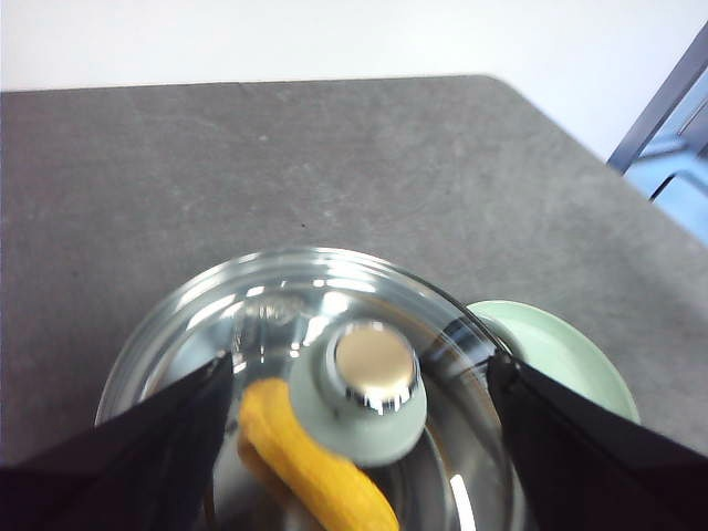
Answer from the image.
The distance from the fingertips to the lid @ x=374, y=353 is one hundred three millimetres.
